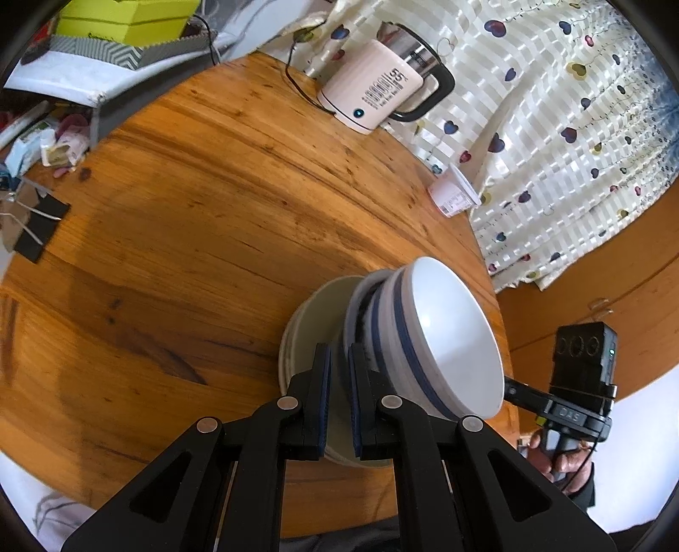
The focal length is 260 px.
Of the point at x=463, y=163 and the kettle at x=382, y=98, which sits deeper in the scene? point at x=463, y=163
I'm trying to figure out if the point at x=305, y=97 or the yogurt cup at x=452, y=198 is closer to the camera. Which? point at x=305, y=97
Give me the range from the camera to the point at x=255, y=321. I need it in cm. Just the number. 17.5
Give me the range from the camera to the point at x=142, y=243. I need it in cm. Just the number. 14.0
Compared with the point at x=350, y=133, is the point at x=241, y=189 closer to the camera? Yes
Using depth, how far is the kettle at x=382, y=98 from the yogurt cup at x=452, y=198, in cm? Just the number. 26.2
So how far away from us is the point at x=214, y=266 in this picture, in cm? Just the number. 17.2
